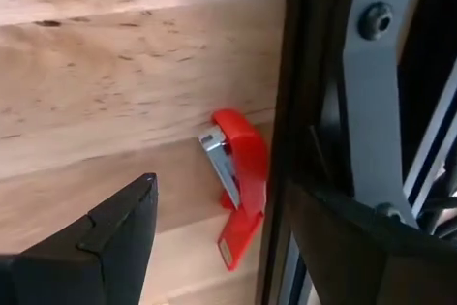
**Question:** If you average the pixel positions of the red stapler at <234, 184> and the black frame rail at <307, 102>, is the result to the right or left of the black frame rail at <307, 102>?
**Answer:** left

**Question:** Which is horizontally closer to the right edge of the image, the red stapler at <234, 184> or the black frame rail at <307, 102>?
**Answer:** the black frame rail

